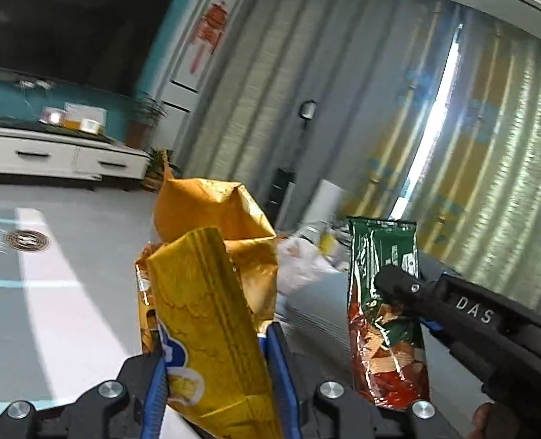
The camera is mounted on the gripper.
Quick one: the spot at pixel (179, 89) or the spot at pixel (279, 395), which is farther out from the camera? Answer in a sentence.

The spot at pixel (179, 89) is more distant.

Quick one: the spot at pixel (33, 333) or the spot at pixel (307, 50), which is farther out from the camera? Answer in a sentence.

The spot at pixel (307, 50) is more distant.

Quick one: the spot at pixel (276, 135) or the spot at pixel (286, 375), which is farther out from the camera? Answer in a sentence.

The spot at pixel (276, 135) is more distant.

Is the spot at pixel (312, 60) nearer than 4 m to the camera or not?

Yes.

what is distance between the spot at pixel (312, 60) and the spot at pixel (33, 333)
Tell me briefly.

About 2.50 m, straight-line.

